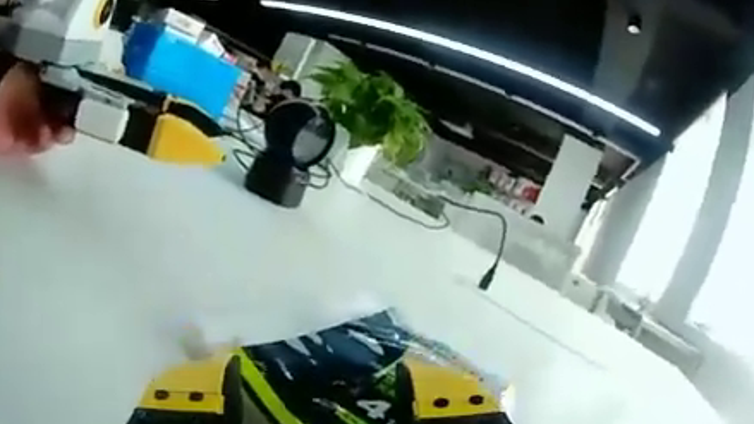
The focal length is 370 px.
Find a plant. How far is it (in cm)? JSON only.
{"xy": [371, 107], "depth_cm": 90.6}
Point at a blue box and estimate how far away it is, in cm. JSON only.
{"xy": [162, 59], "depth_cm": 58.8}
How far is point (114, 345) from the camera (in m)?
0.123
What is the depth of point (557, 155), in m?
4.727
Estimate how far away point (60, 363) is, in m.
0.096
